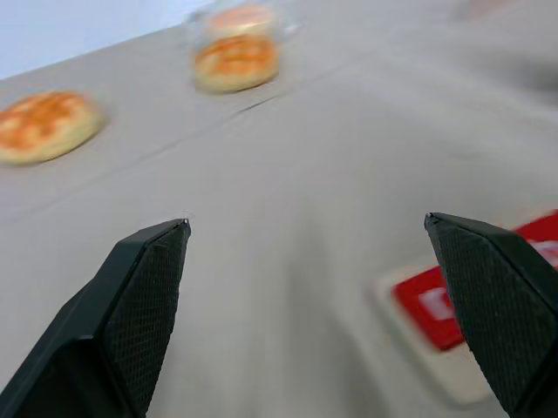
| pixel (309,263) depth estimate | 17.9 centimetres. |
| depth reading for pixel (506,388) | 6.7 centimetres. |
| pixel (275,298) depth beyond pixel (527,250) | 9.6 centimetres. |
